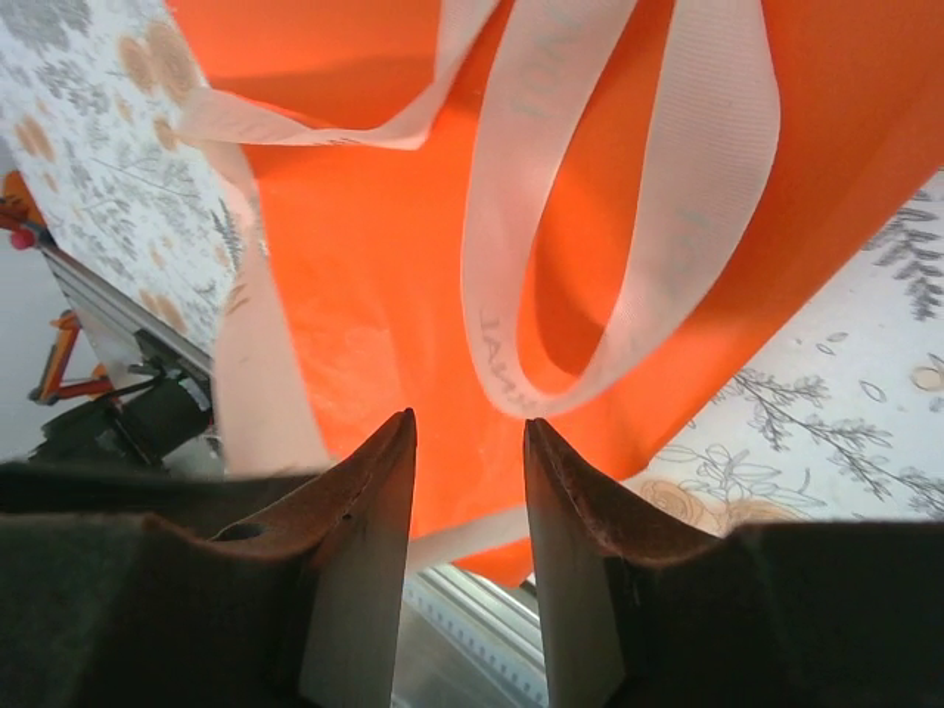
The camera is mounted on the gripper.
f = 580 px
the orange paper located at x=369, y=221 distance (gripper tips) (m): 0.127
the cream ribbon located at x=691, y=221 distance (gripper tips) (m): 0.084
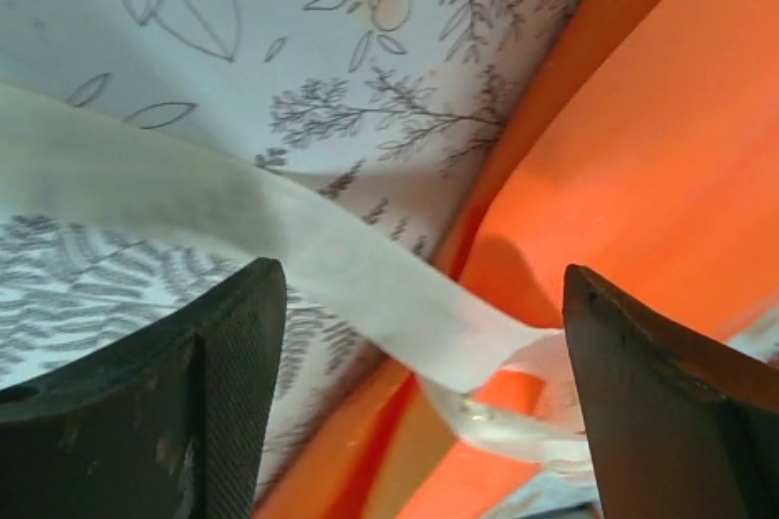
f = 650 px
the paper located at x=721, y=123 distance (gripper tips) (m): 0.090
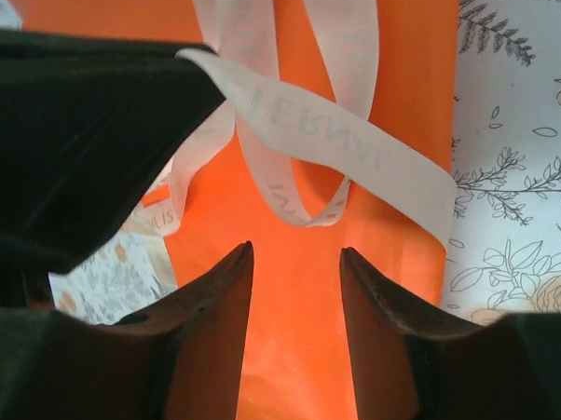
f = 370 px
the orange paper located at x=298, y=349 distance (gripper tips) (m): 0.106
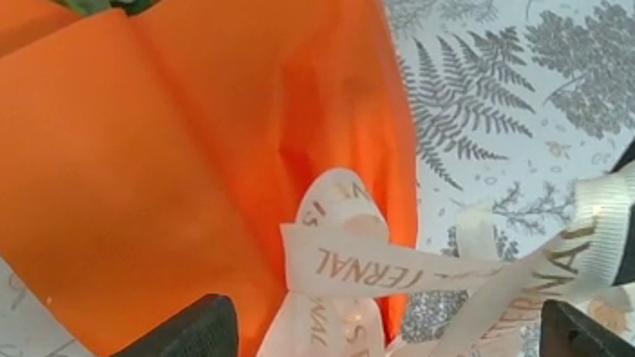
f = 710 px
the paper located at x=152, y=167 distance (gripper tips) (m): 0.166
